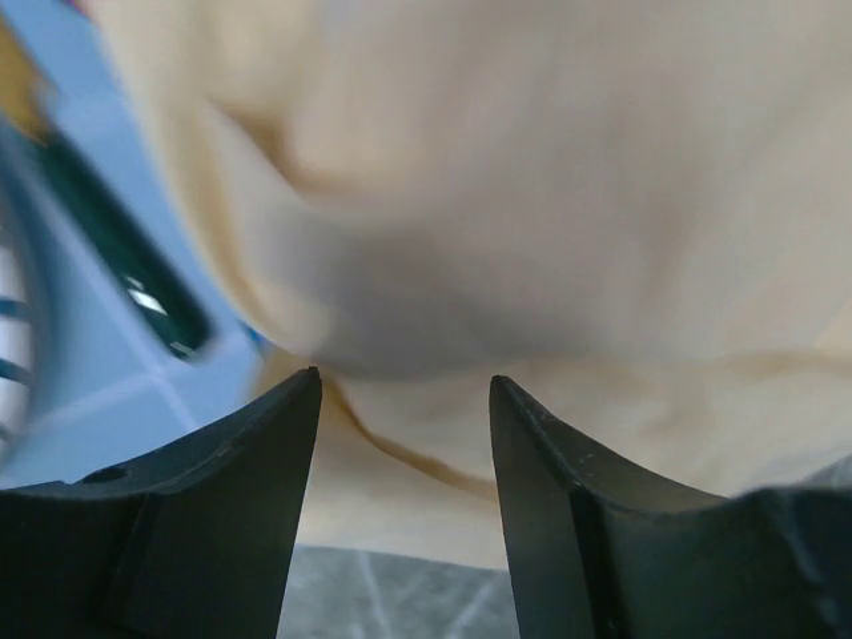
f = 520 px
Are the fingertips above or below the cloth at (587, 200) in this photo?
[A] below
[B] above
[A] below
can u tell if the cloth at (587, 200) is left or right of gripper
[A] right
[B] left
[A] right
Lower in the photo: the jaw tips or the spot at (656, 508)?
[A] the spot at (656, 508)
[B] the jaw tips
[A] the spot at (656, 508)
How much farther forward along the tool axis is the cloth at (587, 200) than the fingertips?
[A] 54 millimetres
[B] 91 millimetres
[A] 54 millimetres
